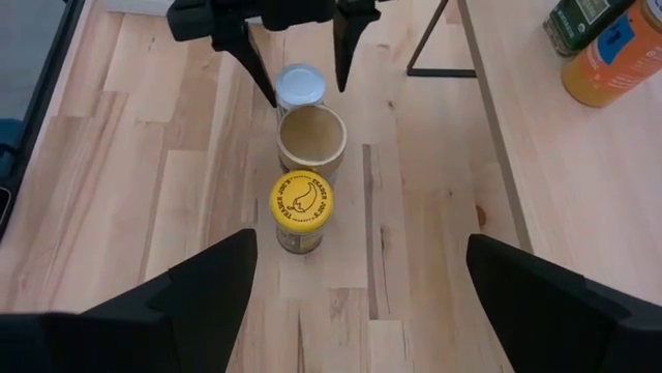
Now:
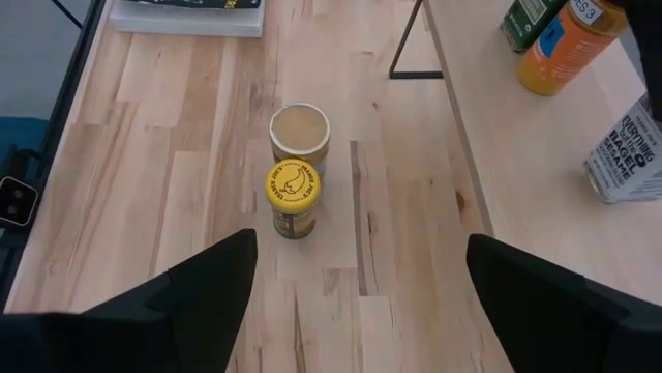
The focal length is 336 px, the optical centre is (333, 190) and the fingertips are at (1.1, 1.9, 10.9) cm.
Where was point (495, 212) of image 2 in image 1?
[534, 231]
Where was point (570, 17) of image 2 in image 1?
[644, 17]
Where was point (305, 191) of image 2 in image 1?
[316, 209]
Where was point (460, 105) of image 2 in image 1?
[498, 111]
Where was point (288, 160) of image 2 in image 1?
[297, 171]
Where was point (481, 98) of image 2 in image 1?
[522, 107]
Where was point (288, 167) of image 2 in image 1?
[297, 180]
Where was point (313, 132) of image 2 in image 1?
[328, 140]
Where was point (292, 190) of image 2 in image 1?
[301, 208]
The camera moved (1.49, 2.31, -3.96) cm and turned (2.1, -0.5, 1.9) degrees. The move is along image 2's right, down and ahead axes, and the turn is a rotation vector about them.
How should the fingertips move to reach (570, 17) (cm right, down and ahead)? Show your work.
Match in image 1: (644, 17)
Lens distortion: small
Without the rotation = (644, 17) rotated by (-2.1, 0.5, -1.9) degrees = (638, 21)
Parallax in x = 638 − 570 = 68 px
Pixels from centre = 638 − 333 = 305 px
Depth = (focal length × move right − pixels from centre × move ahead) ÷ parallax = (336 × 1.49 − 305 × (-3.96)) ÷ 68 = (500.64 − (-1207.8)) ÷ 68 = 1708.44 ÷ 68 = 25.1 cm
Right of the camera ≈ 18.0 cm
Down from the camera ≈ -13.1 cm
Offset = (right, down, depth) − fingertips = (18.0, -13.1, 25.1) − (1.1, 1.9, 10.9) = (16.9, -15.0, 14.2) cm
Between the fingers? no
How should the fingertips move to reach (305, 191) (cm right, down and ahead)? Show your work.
Match in image 1: (316, 209)
Lens distortion: small
Without the rotation = (316, 209) rotated by (-2.1, 0.5, -1.9) degrees = (320, 222)
Parallax in y = 222 − 191 = 31 px
Pixels from centre = 222 − 190 = 32 px
Depth = (focal length × move down − pixels from centre × move ahead) ÷ parallax = (336 × 2.31 − 32 × (-3.96)) ÷ 31 = (776.16 − (-126.72)) ÷ 31 = 902.88 ÷ 31 = 29.1 cm
Right of the camera = (x − centre x) × depth ÷ focal length = (305 − 333) × 29.1 ÷ 336 = -2.4 cm
Down from the camera = (y − centre y) × depth ÷ focal length = (191 − 190) × 29.1 ÷ 336 = 0.1 cm
Offset = (right, down, depth) − fingertips = (-2.4, 0.1, 29.1) − (1.1, 1.9, 10.9) = (-3.5, -1.8, 18.2) cm
Between the fingers? no
